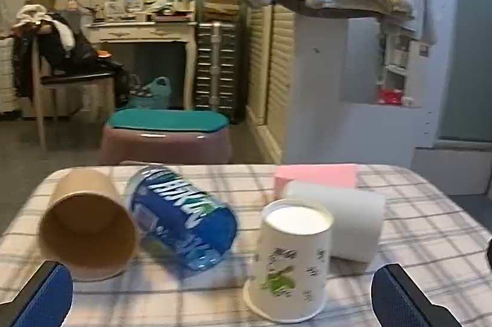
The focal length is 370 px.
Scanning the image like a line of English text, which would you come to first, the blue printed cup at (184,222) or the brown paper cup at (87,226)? the brown paper cup
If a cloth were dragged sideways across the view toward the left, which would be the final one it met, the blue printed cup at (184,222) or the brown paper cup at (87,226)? the brown paper cup
